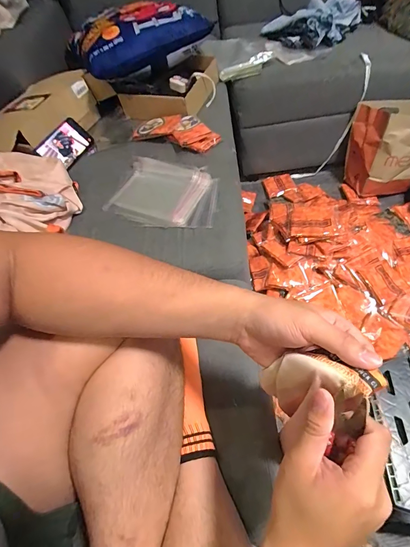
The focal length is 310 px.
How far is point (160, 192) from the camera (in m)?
0.69
